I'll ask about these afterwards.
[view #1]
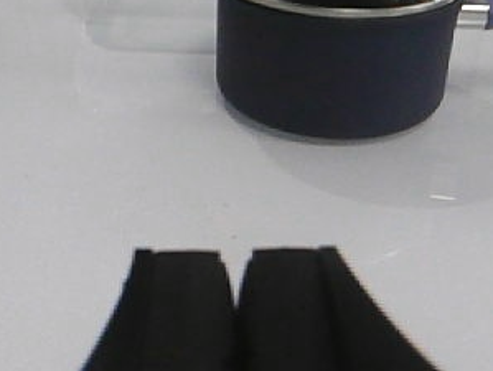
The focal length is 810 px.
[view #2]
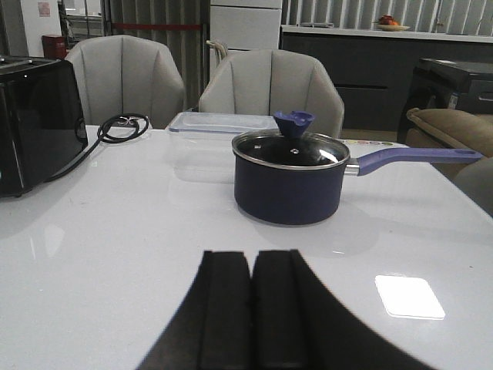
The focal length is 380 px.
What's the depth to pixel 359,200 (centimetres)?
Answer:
Roughly 62.2 cm from the viewpoint.
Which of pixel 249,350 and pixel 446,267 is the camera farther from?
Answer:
Pixel 446,267.
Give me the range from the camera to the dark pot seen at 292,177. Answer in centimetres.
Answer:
Roughly 49.1 cm.
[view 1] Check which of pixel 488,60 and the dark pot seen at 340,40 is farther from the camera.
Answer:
Pixel 488,60 is further.
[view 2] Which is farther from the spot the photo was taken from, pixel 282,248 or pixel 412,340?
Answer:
It's pixel 282,248.
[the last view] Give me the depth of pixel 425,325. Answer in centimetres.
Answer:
36.8 cm from the camera.
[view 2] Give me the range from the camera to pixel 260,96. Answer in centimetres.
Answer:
I'd estimate 136.1 cm.
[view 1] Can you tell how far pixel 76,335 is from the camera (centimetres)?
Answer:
Roughly 37.3 cm from the viewpoint.
